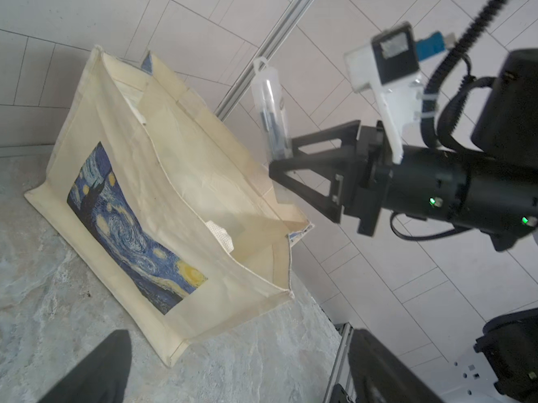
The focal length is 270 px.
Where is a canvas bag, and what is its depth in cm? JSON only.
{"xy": [154, 194], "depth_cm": 29.9}
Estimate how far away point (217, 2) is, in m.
0.554
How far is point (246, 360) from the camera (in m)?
0.518
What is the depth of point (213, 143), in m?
0.422
